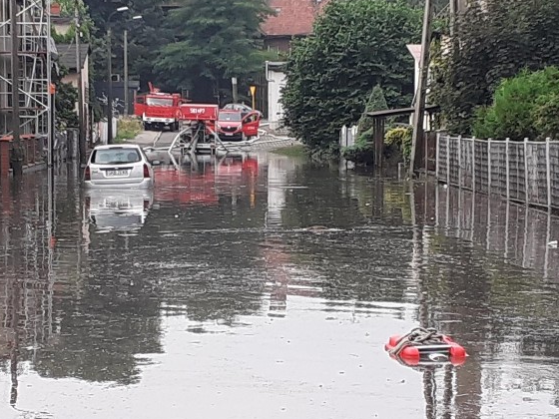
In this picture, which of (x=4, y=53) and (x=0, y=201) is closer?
(x=0, y=201)

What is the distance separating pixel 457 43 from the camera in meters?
36.3

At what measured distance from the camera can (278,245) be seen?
17.6 m

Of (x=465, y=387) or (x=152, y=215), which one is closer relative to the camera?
(x=465, y=387)

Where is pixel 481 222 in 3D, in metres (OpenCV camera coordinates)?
(3.57, 0.24, 21.98)

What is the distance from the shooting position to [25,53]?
5108 cm

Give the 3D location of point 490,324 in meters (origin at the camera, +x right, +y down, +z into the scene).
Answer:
(1.86, 1.02, 10.94)

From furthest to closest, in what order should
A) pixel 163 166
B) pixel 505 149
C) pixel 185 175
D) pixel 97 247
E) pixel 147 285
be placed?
pixel 163 166 > pixel 185 175 > pixel 505 149 > pixel 97 247 > pixel 147 285

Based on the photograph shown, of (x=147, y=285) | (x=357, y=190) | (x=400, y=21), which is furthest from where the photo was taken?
(x=400, y=21)

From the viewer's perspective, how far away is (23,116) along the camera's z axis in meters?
53.4

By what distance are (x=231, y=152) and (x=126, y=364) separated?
6248cm

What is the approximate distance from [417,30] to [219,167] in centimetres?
1797

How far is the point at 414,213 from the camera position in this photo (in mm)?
24124

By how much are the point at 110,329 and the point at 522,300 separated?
14.0 feet

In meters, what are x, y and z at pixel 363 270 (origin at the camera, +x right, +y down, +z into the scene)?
(1.00, 0.73, 14.74)

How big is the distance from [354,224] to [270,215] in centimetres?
247

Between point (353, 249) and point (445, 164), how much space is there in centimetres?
1952

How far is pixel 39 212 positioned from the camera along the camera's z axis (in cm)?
2431

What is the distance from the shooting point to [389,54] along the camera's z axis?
62.2m

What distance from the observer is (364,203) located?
90.2 ft

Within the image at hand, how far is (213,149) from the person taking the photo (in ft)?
222

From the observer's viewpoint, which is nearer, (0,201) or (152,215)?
(152,215)

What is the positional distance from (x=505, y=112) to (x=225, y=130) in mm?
51714
